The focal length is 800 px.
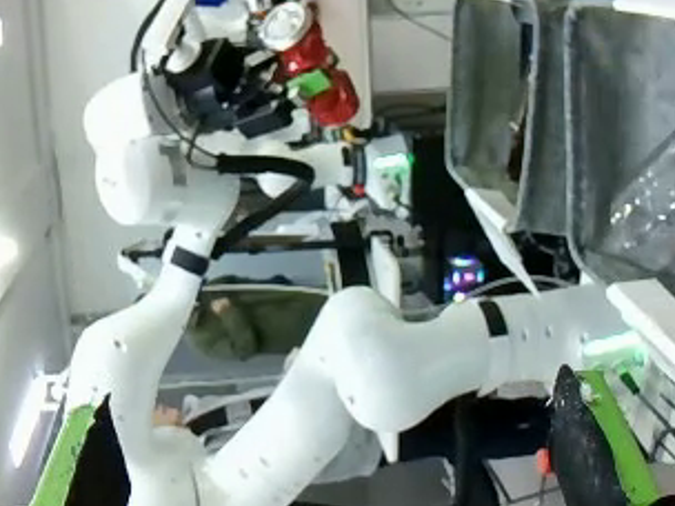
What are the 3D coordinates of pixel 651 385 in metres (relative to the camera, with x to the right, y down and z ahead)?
(0.373, 0.159, 0.905)

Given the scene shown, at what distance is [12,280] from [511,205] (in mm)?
4179

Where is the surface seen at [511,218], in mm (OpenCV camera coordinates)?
(166, -32, 760)

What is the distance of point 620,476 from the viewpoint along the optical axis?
111mm

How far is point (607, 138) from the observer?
0.637 meters

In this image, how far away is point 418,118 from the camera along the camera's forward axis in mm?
2126

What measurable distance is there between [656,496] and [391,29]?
244.0 centimetres

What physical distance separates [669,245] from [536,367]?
13.85 inches

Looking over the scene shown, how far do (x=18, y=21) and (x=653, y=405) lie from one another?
5160 millimetres

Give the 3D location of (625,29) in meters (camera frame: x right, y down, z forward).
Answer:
(0.231, -0.175, 0.601)

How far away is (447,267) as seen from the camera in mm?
2458

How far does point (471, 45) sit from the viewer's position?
93.3 cm

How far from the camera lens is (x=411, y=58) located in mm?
2480

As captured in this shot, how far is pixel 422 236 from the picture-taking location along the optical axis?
2.191 metres

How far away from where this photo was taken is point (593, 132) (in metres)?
0.634

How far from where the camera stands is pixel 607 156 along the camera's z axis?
0.642 m
